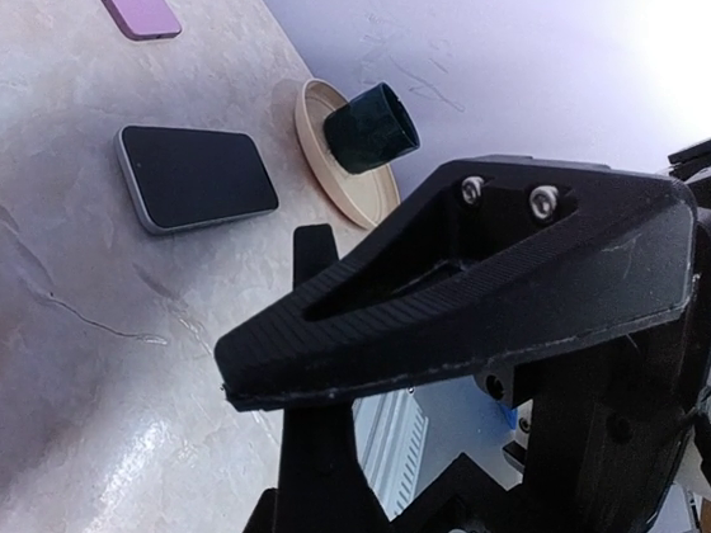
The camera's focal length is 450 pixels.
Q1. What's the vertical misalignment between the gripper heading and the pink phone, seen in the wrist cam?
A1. 14.8 centimetres up.

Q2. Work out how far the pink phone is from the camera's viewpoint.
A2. 29.1 centimetres.

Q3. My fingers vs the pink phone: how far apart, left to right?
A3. 13.3 centimetres left.

